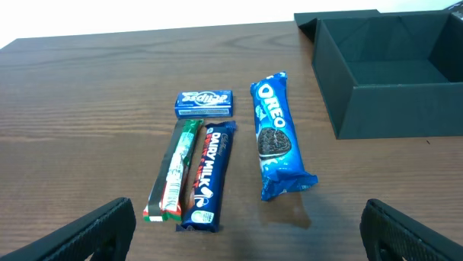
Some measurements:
> Measuring horizontal pixel position from the image's left edge, is the dark blue wrapper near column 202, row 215 nearer to that edge than the Oreo packet near column 286, row 178? Format: JSON
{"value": "yes"}
> If the dark blue wrapper tows the Oreo packet near column 286, row 178 behind it, which way is the pair heading in the image, right or left? Format: JSON
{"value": "left"}
